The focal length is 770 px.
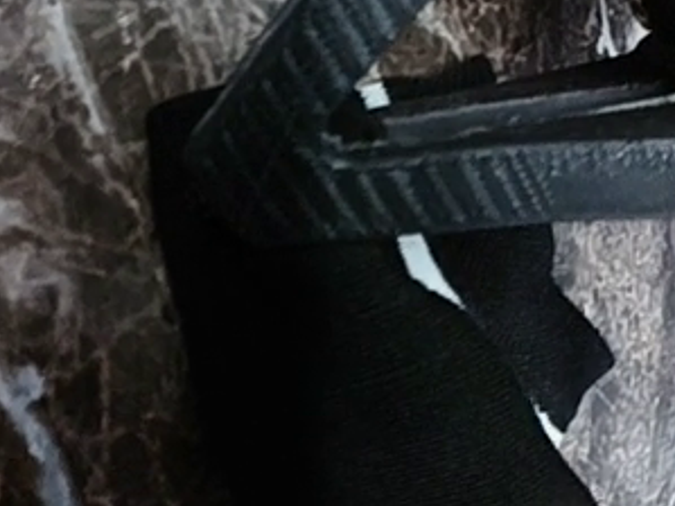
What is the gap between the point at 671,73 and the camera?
93mm

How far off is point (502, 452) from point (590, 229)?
0.215 feet

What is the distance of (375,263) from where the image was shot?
0.318 ft

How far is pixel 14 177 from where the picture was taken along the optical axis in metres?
0.084

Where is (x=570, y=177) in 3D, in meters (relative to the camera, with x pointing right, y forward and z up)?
(0.024, 0.078, 0.008)

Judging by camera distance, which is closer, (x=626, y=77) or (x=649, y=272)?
(x=626, y=77)

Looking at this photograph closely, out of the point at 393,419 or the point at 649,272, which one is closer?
the point at 393,419

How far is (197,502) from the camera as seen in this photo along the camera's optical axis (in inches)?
4.04

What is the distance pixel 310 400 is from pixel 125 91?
0.044 m

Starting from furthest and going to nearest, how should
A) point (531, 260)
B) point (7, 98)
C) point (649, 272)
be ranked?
1. point (649, 272)
2. point (531, 260)
3. point (7, 98)

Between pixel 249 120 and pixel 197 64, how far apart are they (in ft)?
0.066

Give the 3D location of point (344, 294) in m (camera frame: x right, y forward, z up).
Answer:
(0.001, 0.095, -0.005)

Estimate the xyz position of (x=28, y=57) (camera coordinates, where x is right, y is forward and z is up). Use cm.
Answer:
(-3.6, 8.3, 2.2)

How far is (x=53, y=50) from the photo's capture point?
84 millimetres

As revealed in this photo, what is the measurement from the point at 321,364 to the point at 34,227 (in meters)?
0.038

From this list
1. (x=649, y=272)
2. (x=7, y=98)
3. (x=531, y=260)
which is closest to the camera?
(x=7, y=98)

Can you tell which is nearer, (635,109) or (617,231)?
(635,109)

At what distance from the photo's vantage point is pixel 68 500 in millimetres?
92

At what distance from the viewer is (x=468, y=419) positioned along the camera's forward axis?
0.309 feet

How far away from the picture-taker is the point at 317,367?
9.4 centimetres

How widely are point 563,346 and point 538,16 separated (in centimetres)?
6.1

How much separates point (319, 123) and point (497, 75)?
0.186 ft

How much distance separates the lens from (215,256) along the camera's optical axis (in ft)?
0.310
